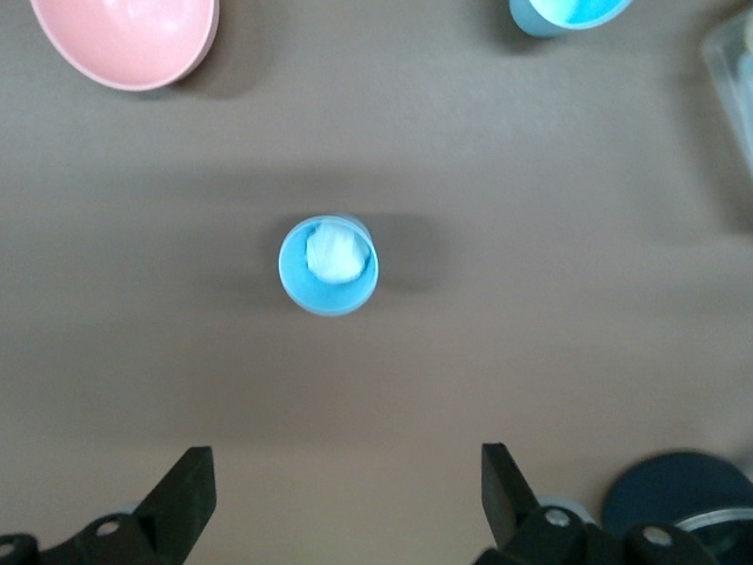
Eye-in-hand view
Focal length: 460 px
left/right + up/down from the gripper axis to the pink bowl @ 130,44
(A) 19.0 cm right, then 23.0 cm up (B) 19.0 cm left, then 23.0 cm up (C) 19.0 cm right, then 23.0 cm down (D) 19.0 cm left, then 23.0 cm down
B
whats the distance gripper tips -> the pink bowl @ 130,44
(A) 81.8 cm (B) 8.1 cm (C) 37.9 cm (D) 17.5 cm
C
